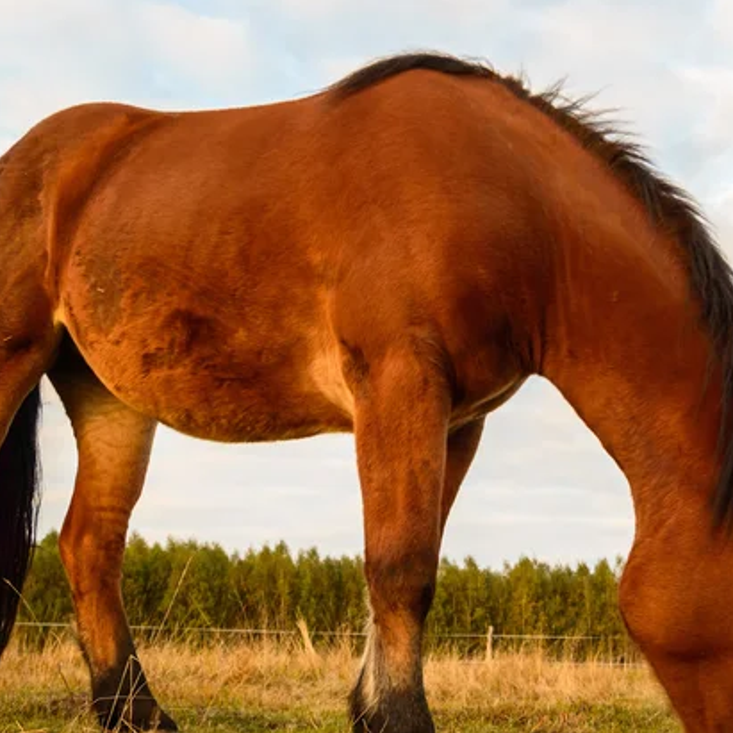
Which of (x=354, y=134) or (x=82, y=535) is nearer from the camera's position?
(x=354, y=134)

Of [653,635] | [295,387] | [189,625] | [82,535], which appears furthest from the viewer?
[189,625]

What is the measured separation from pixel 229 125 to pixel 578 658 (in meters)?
16.9

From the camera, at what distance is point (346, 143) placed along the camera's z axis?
5.23m

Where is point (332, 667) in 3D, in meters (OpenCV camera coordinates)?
(-0.33, 2.97, 12.37)

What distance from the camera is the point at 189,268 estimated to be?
5.57m

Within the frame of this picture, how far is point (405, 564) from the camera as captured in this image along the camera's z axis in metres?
4.44

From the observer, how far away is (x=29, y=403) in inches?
269

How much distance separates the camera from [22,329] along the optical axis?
642 cm

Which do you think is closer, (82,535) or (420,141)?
(420,141)

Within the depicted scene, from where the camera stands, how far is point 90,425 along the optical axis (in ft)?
22.3

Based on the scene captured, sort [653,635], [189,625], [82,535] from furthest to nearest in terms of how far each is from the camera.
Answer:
[189,625] → [82,535] → [653,635]

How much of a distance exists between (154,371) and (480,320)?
1768 millimetres

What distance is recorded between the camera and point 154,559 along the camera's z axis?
22251 mm

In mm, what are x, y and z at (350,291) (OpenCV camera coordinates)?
(-63, -294, 4828)

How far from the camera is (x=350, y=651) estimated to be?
1410cm

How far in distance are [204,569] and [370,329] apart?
18.0 m

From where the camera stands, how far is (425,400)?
14.9ft

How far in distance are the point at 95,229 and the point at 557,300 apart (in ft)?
8.17

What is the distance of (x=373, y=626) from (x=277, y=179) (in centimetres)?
198

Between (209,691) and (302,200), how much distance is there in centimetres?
611

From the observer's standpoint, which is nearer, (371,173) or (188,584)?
(371,173)

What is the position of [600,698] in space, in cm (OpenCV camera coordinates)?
(172, 244, 921)
